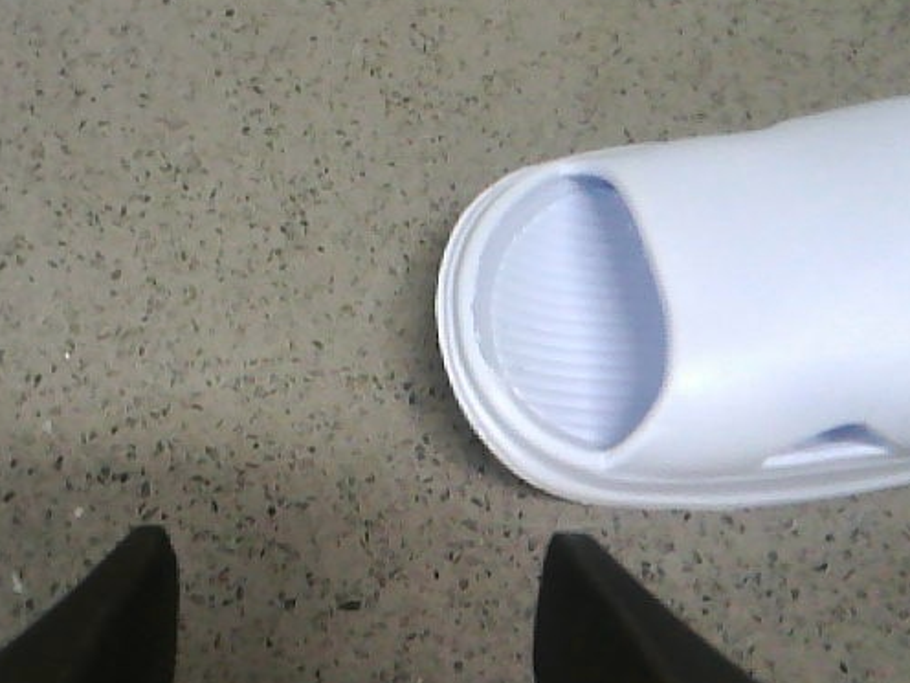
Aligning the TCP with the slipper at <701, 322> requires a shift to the right.
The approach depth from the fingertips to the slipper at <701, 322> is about 0.093 m.
